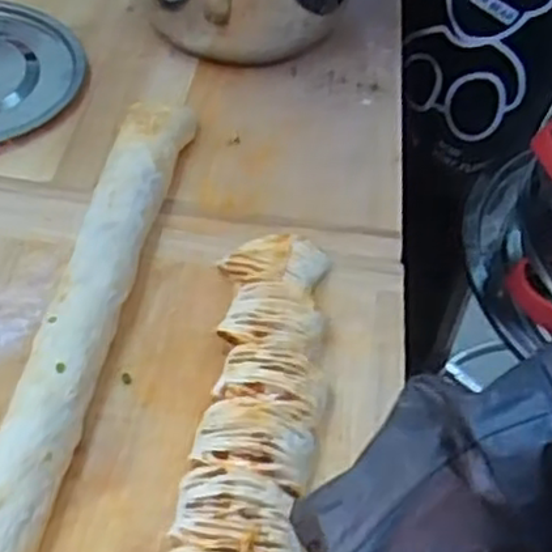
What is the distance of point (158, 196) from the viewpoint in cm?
82.2

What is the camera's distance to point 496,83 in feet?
4.061

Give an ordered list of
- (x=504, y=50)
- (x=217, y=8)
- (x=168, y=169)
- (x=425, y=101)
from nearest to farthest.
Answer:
1. (x=168, y=169)
2. (x=217, y=8)
3. (x=504, y=50)
4. (x=425, y=101)

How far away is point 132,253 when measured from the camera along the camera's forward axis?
2.469 feet

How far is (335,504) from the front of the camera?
0.391 meters

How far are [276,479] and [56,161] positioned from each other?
41.8 cm

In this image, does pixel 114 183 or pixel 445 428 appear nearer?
pixel 445 428

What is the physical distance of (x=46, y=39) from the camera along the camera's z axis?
107.7cm

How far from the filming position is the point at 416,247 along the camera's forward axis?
1.479 metres

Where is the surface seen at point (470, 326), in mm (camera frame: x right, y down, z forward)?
(348, 88, 1646)

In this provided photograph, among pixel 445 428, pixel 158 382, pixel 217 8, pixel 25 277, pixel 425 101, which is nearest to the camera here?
pixel 445 428

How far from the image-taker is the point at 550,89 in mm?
1245

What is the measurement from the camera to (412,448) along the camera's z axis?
0.404 m

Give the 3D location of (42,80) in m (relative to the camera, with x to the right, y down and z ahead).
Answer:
(-0.284, -0.238, 1.025)

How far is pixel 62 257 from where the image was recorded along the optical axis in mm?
782

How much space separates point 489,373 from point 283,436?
113.3cm

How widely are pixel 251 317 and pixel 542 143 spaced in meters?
0.448

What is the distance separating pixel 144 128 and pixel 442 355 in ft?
3.182

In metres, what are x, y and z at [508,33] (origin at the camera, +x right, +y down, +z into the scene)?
(0.307, -0.324, 1.172)

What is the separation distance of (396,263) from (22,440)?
0.372m

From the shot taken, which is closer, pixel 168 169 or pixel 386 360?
pixel 386 360

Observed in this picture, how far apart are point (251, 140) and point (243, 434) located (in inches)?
15.20

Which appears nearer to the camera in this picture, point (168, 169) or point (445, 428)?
point (445, 428)
